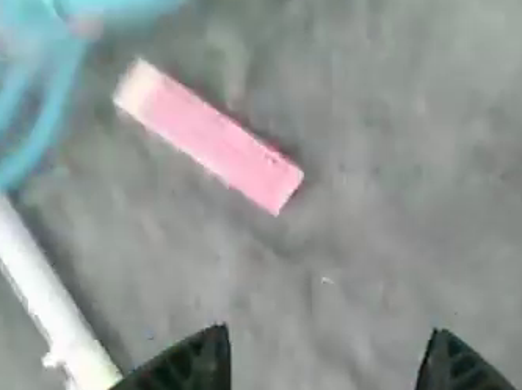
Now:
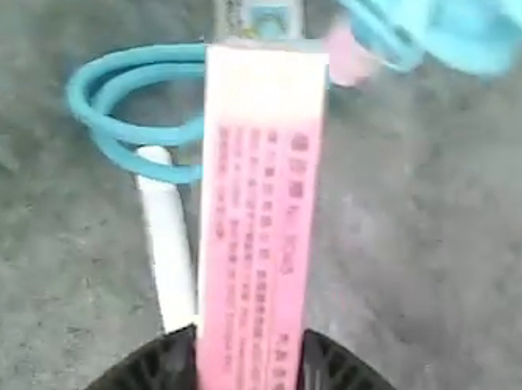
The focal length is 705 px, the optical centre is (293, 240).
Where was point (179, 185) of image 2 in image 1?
[4, 190]
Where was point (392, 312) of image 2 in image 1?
[278, 243]
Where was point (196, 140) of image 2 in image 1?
[0, 136]
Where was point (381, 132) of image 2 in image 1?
[200, 57]
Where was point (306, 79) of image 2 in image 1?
moved
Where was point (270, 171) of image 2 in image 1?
moved
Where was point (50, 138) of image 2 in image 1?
out of view
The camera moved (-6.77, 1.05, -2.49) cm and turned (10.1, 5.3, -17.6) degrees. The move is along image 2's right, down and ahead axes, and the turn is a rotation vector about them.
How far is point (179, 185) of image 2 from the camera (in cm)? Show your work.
Same point in image 1: (4, 190)
Lens distortion: small
With the camera's turn undone = (4, 190) rotated by (-10.1, -5.3, 17.6) degrees = (-61, 215)
Shift in x = -61 - 179 = -240 px
Pixels from centre = -61 - 293 = -354 px
Depth = (focal length * move right - pixels from centre * move ahead) / shift = (705 * (-6.77) - (-354) * (-2.49)) / (-240) = (-4772.85 - 881.46) / (-240) = -5654.31 / (-240) = 23.6 cm
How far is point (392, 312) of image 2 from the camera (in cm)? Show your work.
Same point in image 1: (278, 243)
Lens distortion: small
With the camera's turn undone = (278, 243) rotated by (-10.1, -5.3, 17.6) degrees = (193, 352)
Shift in x = 193 - 392 = -199 px
Pixels from centre = 193 - 293 = -100 px
Depth = (focal length * move right - pixels from centre * move ahead) / shift = (705 * (-6.77) - (-100) * (-2.49)) / (-199) = (-4772.85 - 249) / (-199) = -5021.85 / (-199) = 25.2 cm
